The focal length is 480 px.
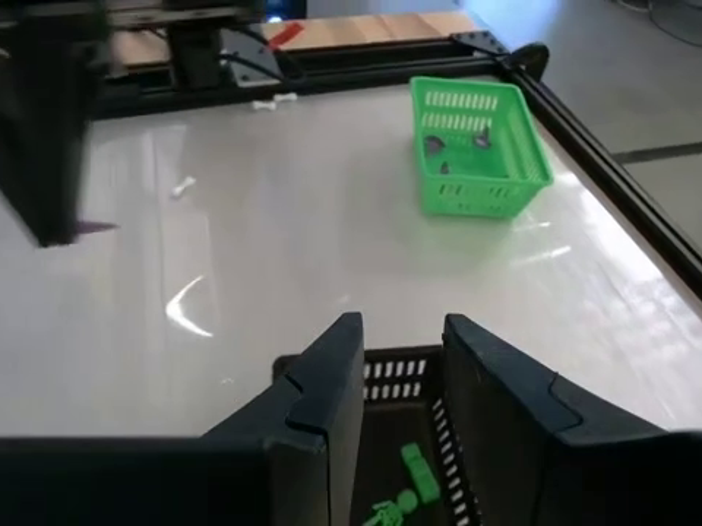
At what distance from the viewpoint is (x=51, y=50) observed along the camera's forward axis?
0.16 metres

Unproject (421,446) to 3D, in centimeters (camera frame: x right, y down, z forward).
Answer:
(4.5, 11.5, 29.8)

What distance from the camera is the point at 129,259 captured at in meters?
0.38

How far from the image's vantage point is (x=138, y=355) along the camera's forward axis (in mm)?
331

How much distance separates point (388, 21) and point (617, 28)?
8.878ft

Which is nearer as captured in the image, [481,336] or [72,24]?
[481,336]

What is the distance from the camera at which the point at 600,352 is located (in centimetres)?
35.4

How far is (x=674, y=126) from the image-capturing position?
81.47 inches

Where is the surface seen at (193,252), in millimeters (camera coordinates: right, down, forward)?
(-127, -9, 390)

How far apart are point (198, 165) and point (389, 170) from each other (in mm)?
184

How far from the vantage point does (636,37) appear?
2.63 m

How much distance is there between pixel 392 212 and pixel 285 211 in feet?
0.32

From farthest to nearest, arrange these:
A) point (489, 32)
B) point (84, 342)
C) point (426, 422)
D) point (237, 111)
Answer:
point (489, 32) > point (237, 111) > point (84, 342) > point (426, 422)

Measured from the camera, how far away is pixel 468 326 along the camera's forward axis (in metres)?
0.10

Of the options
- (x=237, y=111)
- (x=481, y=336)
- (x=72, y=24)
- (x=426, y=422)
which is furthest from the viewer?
(x=237, y=111)

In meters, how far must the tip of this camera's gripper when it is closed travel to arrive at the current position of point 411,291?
0.27

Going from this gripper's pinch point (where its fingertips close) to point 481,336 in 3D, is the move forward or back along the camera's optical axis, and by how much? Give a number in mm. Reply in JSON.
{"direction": "back", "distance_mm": 18}

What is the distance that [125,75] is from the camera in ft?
1.68

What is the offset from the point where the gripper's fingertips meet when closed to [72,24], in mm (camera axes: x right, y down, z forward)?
(-107, -97, 49)

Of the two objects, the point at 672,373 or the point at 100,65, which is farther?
the point at 672,373

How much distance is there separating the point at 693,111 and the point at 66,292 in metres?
2.67

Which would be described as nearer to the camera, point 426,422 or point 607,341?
point 426,422

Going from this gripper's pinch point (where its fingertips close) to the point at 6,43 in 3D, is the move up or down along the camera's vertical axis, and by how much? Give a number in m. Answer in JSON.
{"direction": "up", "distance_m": 0.088}

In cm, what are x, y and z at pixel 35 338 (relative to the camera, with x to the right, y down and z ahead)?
(-21.7, 5.2, 33.4)

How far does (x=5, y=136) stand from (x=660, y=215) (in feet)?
1.61

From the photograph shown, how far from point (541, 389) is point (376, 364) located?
22.3 cm

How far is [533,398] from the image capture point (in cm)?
6.8
